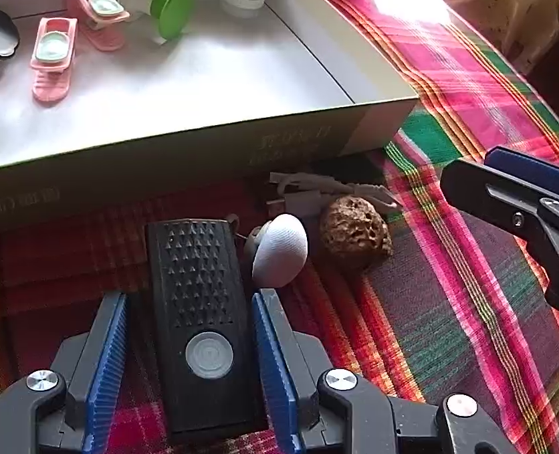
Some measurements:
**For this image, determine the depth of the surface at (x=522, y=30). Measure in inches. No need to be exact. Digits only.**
26

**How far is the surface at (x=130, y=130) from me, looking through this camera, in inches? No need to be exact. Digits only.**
6

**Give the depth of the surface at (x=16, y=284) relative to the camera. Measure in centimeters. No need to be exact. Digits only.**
11

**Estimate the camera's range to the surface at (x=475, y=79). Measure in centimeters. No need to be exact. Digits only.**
31

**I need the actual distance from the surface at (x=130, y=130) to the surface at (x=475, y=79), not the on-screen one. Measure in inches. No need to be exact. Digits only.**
11

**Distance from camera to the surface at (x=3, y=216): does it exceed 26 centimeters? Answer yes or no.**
no

